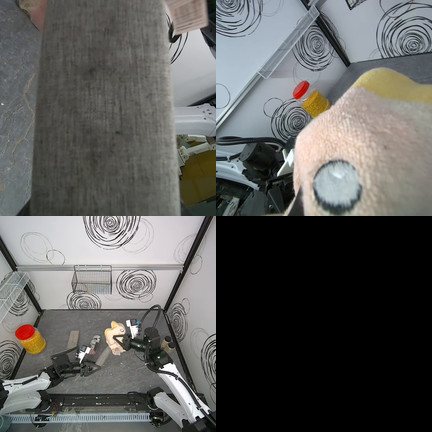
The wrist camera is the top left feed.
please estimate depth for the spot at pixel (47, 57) 2.7 inches
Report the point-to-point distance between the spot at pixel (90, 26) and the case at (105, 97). 1.0 inches
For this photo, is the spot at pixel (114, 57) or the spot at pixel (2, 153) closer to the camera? the spot at pixel (114, 57)
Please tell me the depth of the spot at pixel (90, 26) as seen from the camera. 2.6 inches
